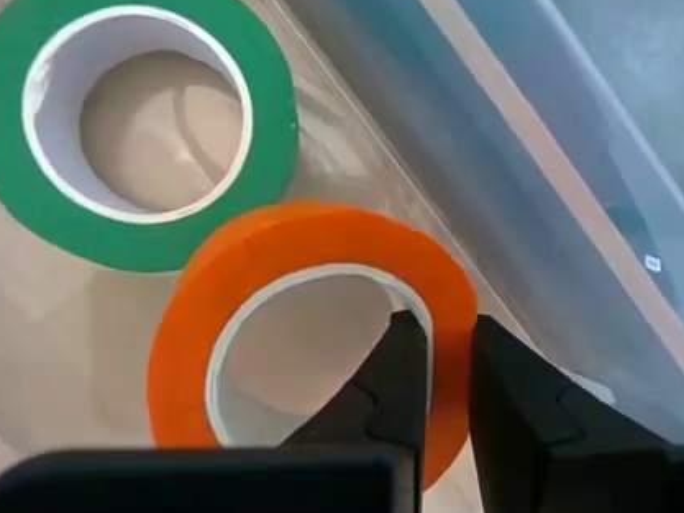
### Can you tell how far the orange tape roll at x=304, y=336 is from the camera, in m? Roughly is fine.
0.14m.

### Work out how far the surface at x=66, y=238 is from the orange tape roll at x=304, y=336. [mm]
58mm.

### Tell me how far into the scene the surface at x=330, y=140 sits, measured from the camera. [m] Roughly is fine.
0.14m.

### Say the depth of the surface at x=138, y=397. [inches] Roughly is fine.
5in.

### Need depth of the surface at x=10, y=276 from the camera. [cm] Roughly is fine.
13cm.

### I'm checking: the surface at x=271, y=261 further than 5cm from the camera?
Yes.

